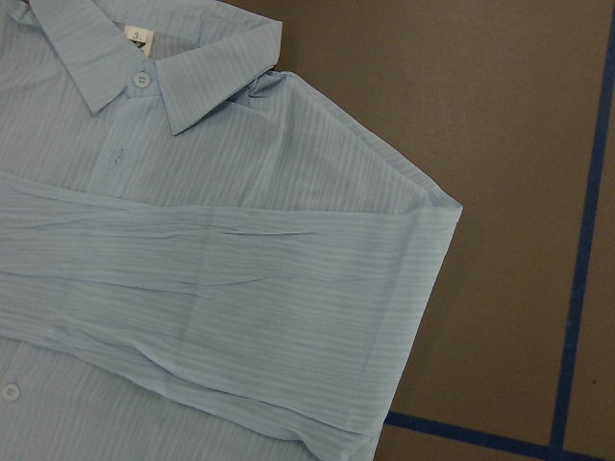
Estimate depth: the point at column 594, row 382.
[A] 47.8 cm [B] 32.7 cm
[B] 32.7 cm
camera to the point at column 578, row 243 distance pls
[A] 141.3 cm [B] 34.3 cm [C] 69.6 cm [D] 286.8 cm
[B] 34.3 cm
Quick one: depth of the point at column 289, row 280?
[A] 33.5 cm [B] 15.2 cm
[A] 33.5 cm
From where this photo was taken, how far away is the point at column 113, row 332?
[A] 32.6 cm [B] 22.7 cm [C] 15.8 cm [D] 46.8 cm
[A] 32.6 cm
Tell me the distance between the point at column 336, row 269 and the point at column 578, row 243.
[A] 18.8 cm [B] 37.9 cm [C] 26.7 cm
[A] 18.8 cm
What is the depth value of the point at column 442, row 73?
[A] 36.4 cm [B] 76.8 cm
[A] 36.4 cm
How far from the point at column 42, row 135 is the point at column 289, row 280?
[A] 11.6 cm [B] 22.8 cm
[B] 22.8 cm
